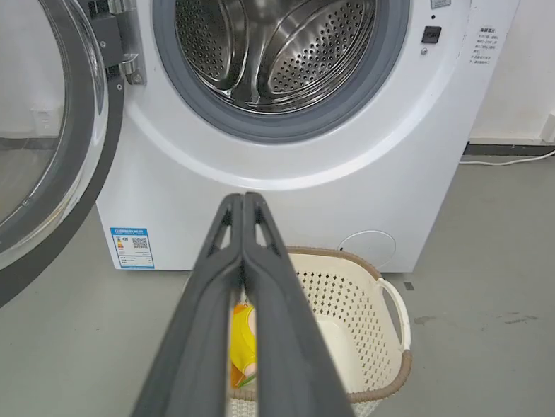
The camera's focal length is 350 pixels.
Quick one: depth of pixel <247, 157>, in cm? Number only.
56.1
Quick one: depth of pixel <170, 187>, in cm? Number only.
56.8
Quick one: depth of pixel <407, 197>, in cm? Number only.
60.9
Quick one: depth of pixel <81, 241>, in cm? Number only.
77.9
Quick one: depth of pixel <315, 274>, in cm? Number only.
61.5
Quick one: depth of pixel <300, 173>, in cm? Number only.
58.3
